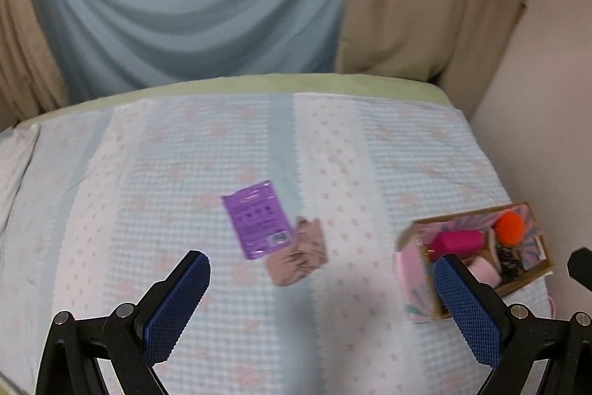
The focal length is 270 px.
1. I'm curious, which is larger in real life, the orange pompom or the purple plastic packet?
The purple plastic packet.
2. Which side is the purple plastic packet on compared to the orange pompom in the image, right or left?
Left.
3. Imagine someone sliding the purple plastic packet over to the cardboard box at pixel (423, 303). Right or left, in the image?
Right.
